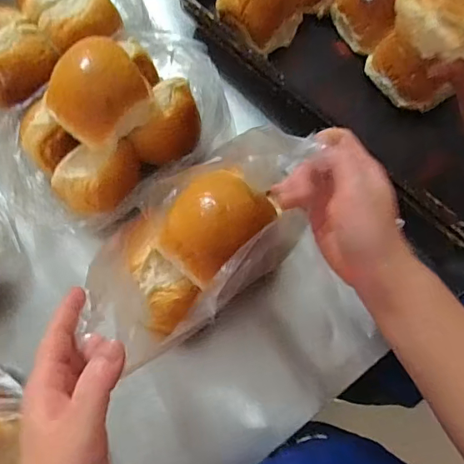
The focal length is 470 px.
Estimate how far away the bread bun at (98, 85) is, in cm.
59.4
